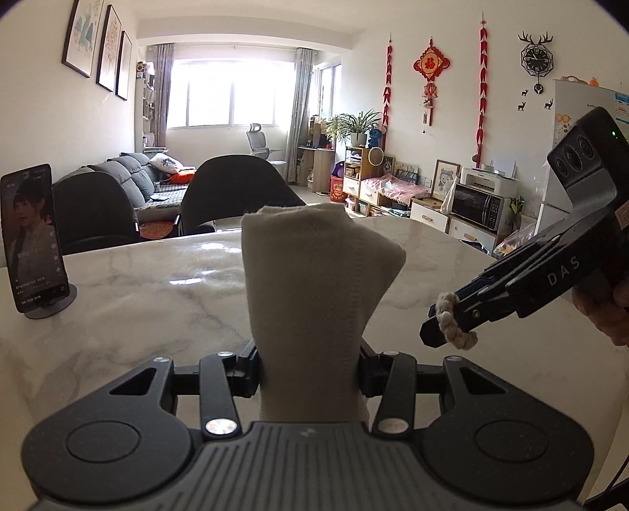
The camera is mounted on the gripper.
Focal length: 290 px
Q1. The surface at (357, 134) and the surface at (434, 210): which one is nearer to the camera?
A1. the surface at (434, 210)

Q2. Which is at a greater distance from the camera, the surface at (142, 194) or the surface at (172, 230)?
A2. the surface at (142, 194)

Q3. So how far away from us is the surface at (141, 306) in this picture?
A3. 0.9 feet

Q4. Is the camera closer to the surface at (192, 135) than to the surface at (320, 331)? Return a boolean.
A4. false

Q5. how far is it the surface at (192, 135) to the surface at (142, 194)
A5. 8.9 feet

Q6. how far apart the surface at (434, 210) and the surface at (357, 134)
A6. 5.3 feet

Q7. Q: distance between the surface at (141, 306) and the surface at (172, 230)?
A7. 2.1 feet

